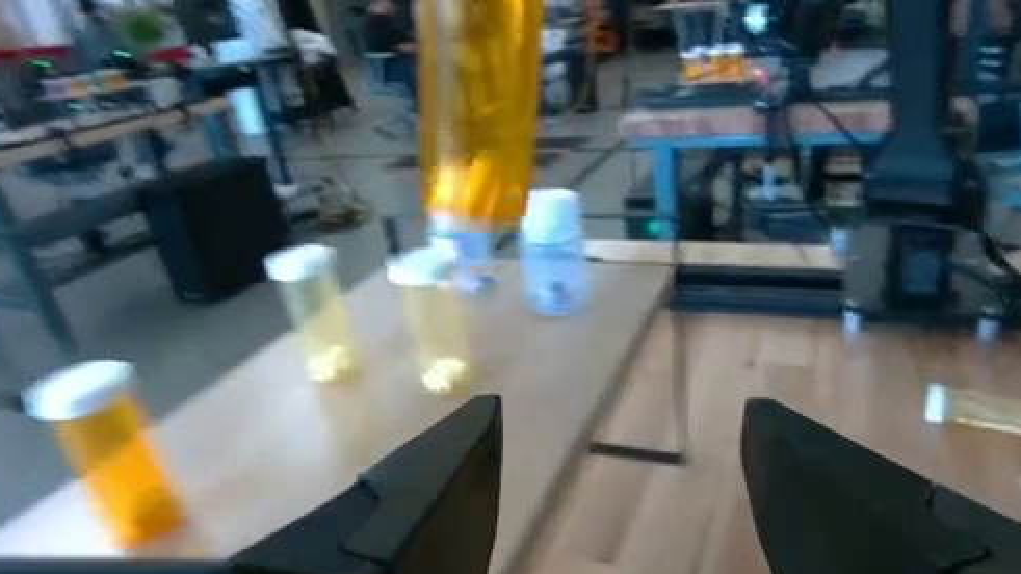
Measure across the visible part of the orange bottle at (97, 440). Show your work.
Real size ≈ 6.7 cm
Endpoints: (71, 364), (133, 543)
Size in the image = √((133 − 71)² + (543 − 364)²) = 189 px
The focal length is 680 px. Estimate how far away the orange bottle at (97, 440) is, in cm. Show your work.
Depth = focal length × real size ÷ size in the image = 680 × 6.7 ÷ 189 = 24.1 cm
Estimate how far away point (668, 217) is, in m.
1.782
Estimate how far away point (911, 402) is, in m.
0.504
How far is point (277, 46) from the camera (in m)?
4.556
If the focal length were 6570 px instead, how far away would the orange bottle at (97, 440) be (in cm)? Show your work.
Depth = focal length × real size ÷ size in the image = 6570 × 6.7 ÷ 189 = 232.9 cm
